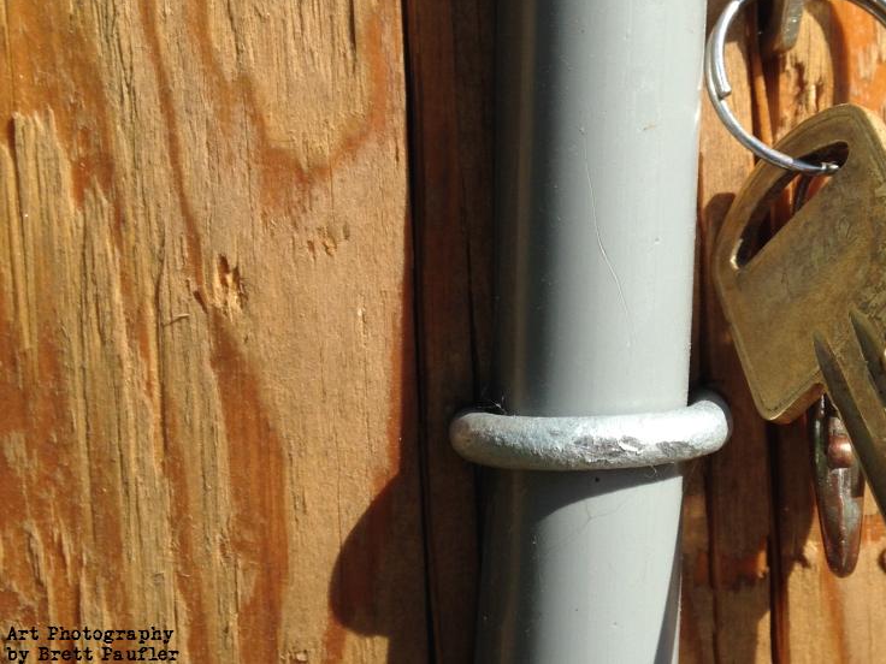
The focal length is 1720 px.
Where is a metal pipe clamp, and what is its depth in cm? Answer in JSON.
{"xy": [594, 438], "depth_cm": 18.5}
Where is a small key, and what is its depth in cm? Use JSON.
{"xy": [848, 325], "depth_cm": 18.5}
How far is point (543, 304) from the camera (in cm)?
18.7
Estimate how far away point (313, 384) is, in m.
0.198
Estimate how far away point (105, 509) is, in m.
0.196
